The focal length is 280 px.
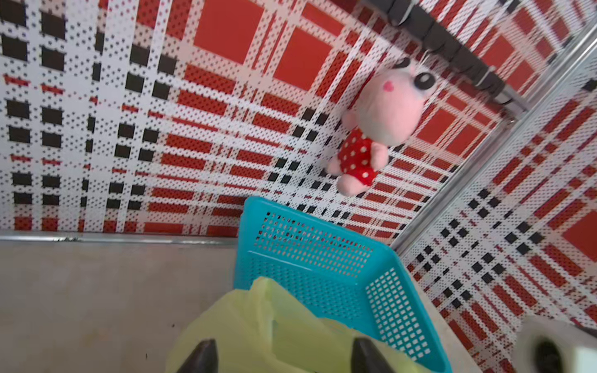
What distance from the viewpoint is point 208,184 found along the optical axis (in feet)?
1.625

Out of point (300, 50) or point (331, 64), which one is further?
point (331, 64)

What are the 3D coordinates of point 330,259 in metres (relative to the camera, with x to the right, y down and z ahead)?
(0.068, 0.148, 0.601)

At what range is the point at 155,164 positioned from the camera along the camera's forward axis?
0.426m

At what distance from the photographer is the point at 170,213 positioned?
500 mm

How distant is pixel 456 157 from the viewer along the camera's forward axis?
0.727m

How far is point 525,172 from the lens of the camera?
26.63 inches

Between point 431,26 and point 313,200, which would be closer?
point 431,26

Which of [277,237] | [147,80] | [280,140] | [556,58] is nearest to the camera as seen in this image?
[147,80]

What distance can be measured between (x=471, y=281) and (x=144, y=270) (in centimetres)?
75.5

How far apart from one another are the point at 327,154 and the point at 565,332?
453 millimetres

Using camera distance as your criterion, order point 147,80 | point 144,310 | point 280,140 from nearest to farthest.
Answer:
point 147,80
point 144,310
point 280,140

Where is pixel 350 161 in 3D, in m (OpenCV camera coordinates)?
(0.085, -0.038, 0.470)

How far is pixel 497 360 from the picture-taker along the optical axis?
0.671m

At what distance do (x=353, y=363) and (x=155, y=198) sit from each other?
1.507 ft

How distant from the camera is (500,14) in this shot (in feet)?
1.611

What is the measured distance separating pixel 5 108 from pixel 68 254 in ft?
0.622

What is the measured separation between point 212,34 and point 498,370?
2.864 ft

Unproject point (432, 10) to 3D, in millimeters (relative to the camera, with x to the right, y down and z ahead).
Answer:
(199, -245, 438)

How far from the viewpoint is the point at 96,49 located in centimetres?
30.2

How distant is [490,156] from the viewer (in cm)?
71.7

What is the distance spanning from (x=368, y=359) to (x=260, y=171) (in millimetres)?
458
